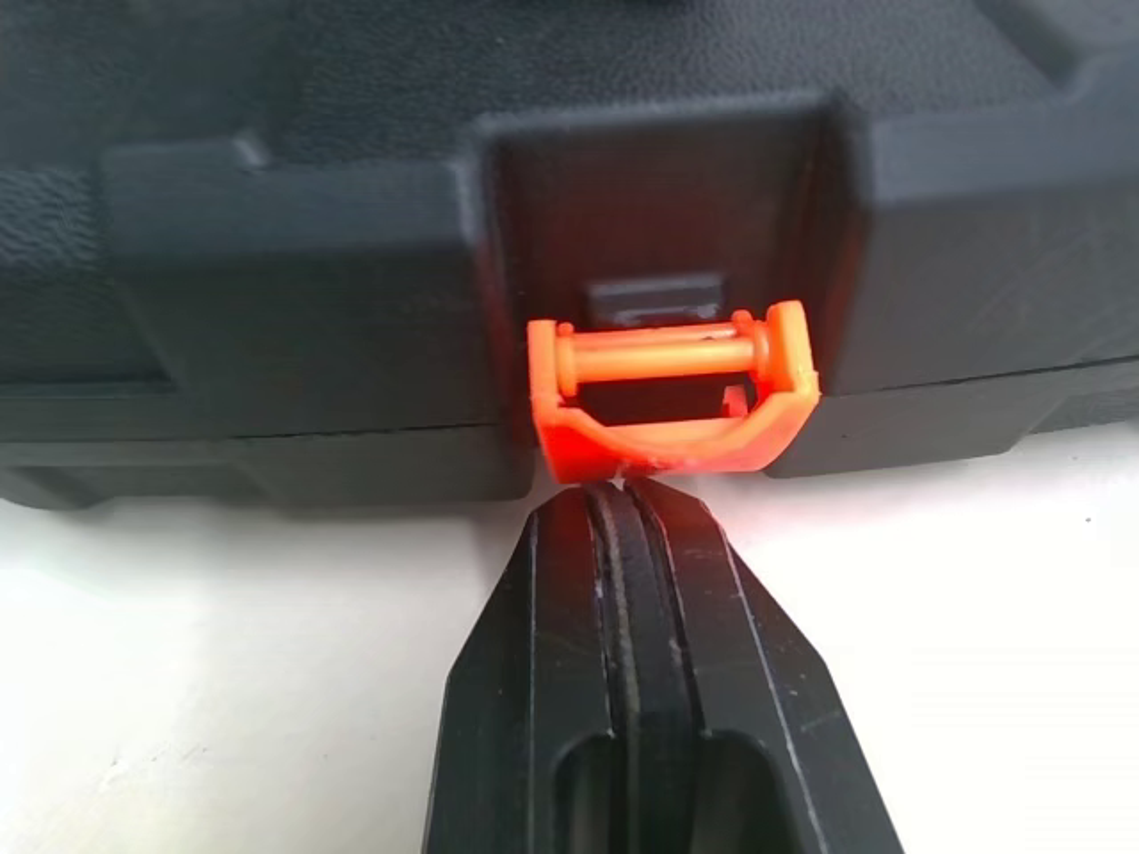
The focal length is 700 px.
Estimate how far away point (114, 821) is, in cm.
9.0
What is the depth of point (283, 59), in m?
0.069
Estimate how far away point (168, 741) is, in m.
0.096
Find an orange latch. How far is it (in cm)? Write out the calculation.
Pixel: (769, 351)
Edges: (533, 403), (817, 383)
Size in pixels = sqrt((817 - 533)^2 + (403 - 383)^2) = 285 px
Physical size: about 2.7 cm
Distance = focal length * physical size / size in pixels = 700 * 2.7 / 285 = 6.6 cm
